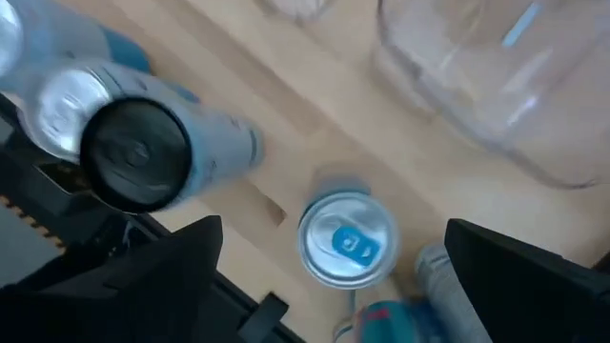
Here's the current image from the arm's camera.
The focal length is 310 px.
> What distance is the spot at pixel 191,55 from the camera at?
approx. 28.4 centimeters
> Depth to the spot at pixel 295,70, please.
approx. 28.1 centimeters
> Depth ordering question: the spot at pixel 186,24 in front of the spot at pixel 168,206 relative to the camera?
no
